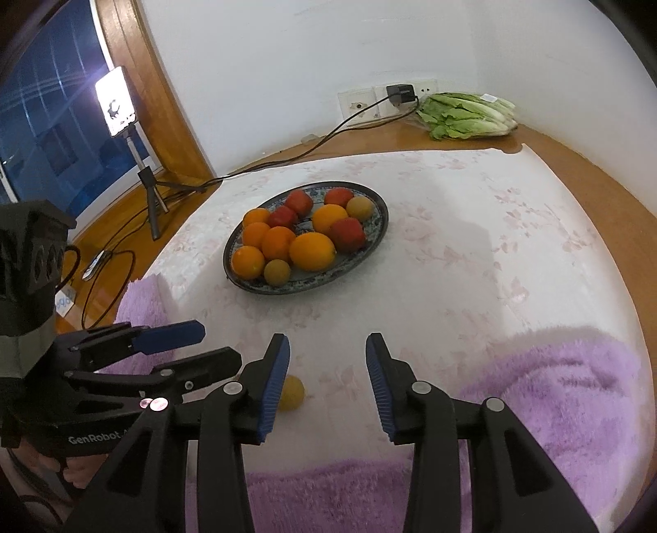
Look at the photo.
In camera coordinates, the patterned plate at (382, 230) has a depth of 21.7 cm.
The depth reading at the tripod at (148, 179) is 40.2 cm.
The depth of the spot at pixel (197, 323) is 16.8 cm.
